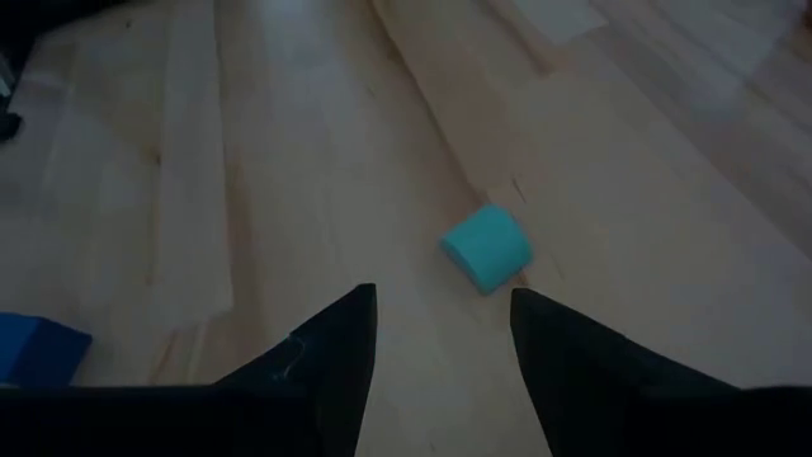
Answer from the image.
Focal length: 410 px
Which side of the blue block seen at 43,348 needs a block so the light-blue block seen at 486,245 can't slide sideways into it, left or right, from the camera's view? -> right
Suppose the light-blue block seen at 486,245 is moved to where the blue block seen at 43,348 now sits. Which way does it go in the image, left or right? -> left
